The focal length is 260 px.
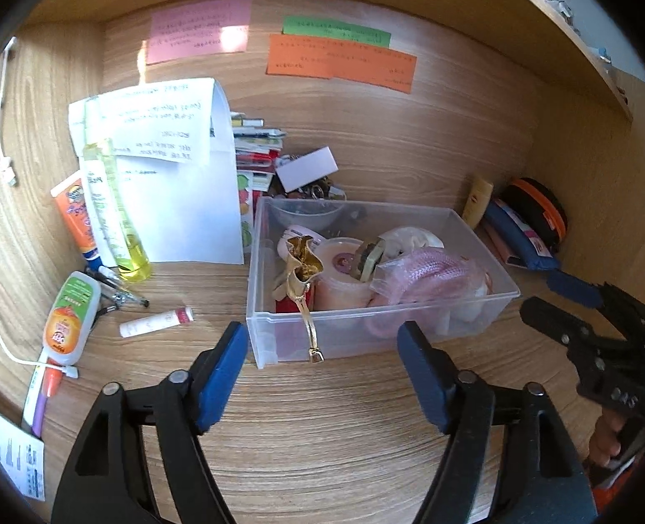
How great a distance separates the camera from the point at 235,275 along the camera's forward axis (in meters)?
0.283

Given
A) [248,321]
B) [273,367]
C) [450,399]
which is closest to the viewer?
[450,399]

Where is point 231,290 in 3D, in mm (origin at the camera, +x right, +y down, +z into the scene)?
(-98, 31, 265)

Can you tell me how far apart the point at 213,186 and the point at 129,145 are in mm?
98

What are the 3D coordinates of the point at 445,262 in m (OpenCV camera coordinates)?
(0.086, 0.000, 0.165)

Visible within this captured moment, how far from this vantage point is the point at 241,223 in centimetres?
26.5

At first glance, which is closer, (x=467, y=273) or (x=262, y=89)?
(x=467, y=273)

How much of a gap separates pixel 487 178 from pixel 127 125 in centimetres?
56.0

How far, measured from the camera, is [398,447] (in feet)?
0.516

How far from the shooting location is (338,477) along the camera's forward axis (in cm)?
13.8

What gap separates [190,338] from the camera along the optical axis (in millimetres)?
213

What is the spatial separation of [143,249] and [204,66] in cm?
24.9

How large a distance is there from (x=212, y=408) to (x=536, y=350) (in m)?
0.356

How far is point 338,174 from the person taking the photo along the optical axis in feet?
1.241

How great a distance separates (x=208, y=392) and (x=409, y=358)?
7.7 cm

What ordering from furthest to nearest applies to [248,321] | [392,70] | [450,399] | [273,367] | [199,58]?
[392,70] → [199,58] → [273,367] → [248,321] → [450,399]

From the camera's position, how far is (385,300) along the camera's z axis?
17.5cm

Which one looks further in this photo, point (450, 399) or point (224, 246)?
point (224, 246)

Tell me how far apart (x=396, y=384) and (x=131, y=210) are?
0.327 metres

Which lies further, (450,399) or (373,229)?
(373,229)

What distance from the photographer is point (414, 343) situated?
9.4cm

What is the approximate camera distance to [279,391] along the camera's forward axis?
189 millimetres

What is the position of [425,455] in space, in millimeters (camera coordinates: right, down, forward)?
(82, 156, 151)
